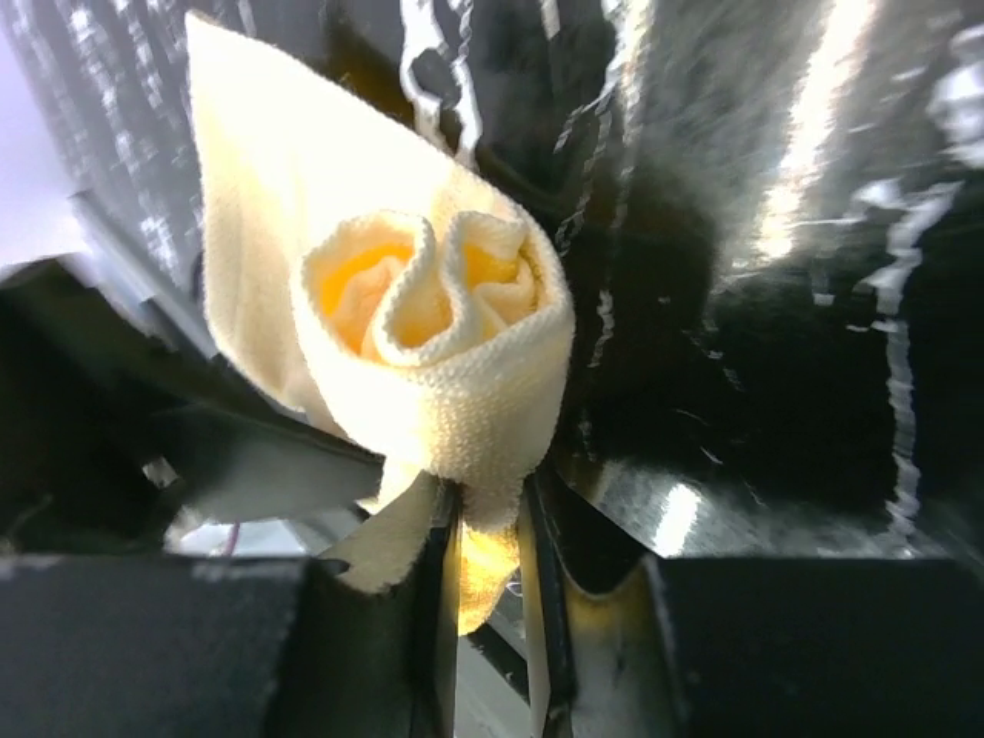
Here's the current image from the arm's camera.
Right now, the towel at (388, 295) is 6.1 cm from the gripper tips.
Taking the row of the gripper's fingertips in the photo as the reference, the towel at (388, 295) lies above it.
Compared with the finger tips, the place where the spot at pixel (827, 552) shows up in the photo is lower.
